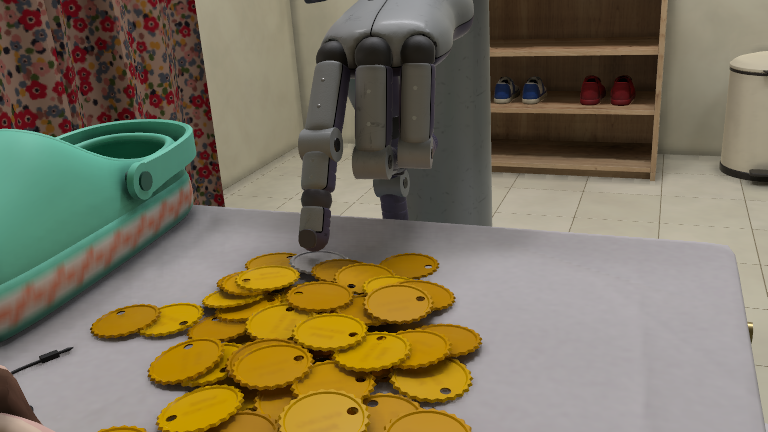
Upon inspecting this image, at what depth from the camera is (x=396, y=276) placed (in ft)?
1.088

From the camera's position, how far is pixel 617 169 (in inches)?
94.97

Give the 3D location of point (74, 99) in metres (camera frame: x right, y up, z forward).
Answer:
(-0.657, 0.247, 1.534)

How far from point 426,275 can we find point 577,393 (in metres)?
0.108

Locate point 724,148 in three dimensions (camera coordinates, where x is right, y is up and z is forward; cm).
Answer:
(112.9, 22.4, 239.5)

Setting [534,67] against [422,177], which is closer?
[422,177]

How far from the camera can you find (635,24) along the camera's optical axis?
251.3 cm

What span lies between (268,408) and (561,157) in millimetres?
2413

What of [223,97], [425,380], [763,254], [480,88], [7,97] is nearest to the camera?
[425,380]

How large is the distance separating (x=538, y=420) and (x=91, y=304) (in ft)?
0.697

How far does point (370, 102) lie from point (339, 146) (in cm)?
2.7

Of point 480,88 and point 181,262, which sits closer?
point 181,262

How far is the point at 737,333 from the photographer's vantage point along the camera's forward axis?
0.274 metres

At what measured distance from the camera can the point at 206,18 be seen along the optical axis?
243.9 centimetres

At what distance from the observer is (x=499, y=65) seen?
8.963ft

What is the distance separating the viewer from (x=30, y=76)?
139.9 cm

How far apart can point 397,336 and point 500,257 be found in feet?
0.312

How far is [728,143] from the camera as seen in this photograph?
7.760 ft

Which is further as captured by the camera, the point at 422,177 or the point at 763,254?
the point at 763,254

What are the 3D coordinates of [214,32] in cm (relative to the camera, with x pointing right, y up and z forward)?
(-58.4, 63.2, 248.7)

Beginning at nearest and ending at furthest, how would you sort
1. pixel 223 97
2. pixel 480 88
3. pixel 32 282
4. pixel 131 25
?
1. pixel 32 282
2. pixel 480 88
3. pixel 131 25
4. pixel 223 97

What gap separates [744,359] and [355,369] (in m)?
0.139

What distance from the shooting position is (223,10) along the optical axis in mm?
2528
